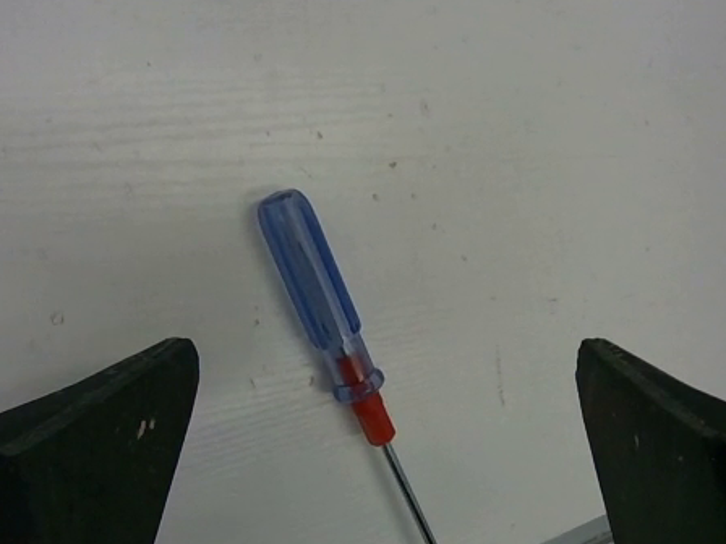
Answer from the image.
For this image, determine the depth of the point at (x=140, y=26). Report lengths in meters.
about 0.216 m

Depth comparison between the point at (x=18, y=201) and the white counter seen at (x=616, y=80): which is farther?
the white counter seen at (x=616, y=80)

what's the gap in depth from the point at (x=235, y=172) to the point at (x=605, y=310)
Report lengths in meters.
about 0.080 m

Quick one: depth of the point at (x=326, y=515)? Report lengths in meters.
about 0.246 m

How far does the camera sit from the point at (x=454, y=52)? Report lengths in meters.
about 0.269 m

